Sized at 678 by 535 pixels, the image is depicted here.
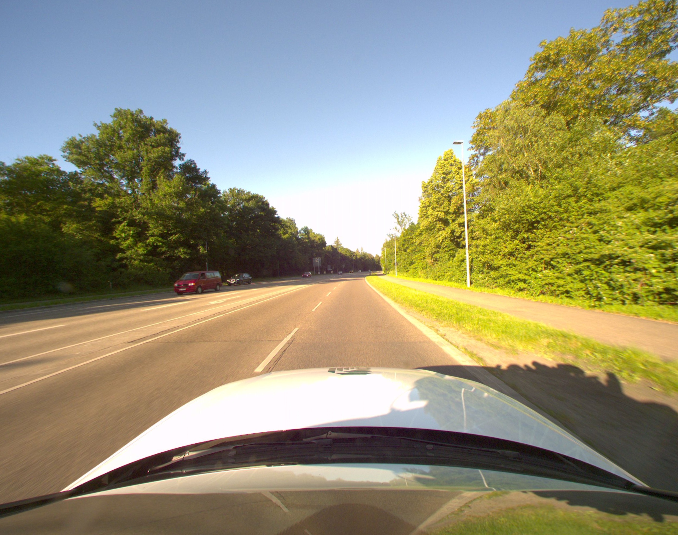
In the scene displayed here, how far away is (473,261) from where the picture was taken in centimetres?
1886

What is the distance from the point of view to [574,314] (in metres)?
7.53

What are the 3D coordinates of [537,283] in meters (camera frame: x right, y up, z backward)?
(8.48, -0.66, -10.83)

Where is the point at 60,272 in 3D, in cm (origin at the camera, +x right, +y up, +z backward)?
(-2331, -43, -2253)

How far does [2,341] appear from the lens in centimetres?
642

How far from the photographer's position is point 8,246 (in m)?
19.9

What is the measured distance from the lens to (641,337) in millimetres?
5090

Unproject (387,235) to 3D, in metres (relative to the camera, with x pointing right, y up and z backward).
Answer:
(13.10, 8.33, -69.63)

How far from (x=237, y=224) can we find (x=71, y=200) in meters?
23.0

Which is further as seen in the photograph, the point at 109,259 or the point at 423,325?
the point at 109,259

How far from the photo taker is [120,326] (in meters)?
7.87

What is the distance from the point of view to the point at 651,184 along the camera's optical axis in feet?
32.6

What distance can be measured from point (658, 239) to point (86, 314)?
19.4 m

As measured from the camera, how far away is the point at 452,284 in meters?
20.6

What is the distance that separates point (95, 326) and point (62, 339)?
1804 millimetres

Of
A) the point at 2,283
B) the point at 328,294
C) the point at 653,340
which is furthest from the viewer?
the point at 2,283

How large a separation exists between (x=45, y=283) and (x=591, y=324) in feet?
110

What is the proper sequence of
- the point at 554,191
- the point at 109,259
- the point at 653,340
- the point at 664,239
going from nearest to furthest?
1. the point at 653,340
2. the point at 664,239
3. the point at 554,191
4. the point at 109,259

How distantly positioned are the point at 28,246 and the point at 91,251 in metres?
6.68

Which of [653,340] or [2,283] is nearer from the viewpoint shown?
[653,340]

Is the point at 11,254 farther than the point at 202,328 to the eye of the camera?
Yes

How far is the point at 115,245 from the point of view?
1263 inches

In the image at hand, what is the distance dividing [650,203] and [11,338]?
64.3 ft
